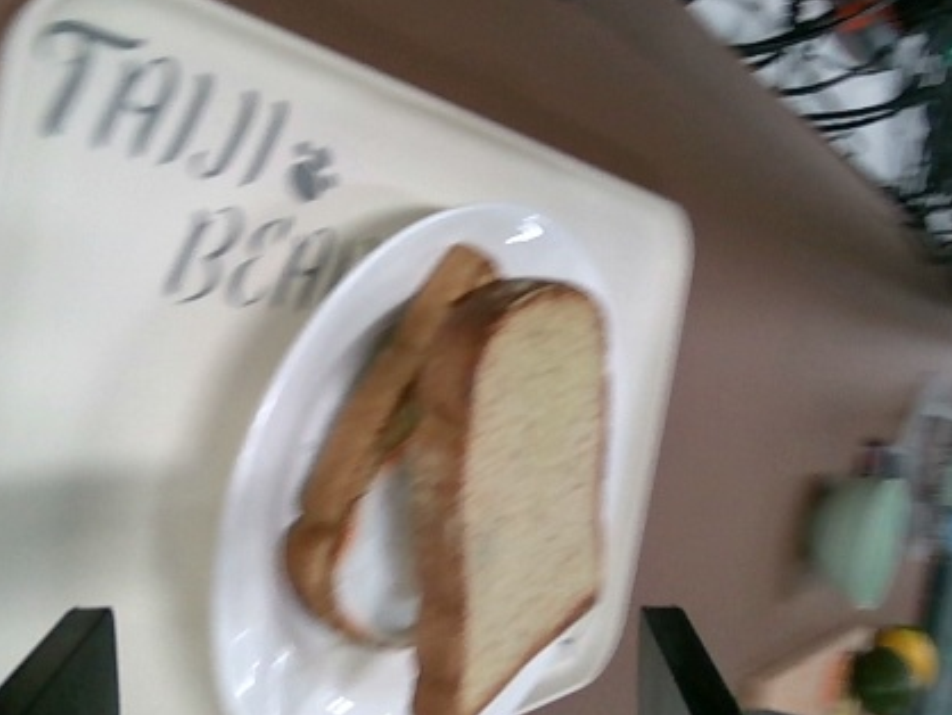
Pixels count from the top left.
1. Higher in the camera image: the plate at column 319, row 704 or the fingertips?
the fingertips
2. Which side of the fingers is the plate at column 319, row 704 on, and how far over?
0.034 metres to the left
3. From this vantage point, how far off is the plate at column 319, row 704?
about 0.336 metres
